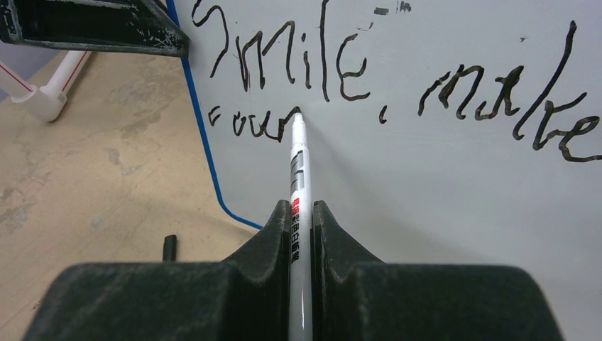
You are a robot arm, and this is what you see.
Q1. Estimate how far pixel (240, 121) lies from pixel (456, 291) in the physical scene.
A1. 19.6 cm

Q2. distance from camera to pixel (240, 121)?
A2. 21.4 cm

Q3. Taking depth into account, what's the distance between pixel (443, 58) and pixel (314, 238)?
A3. 9.7 cm

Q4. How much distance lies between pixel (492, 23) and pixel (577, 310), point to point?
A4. 17.9 cm

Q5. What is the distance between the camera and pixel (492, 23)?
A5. 12.0 cm

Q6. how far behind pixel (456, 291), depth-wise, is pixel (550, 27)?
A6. 7.8 cm

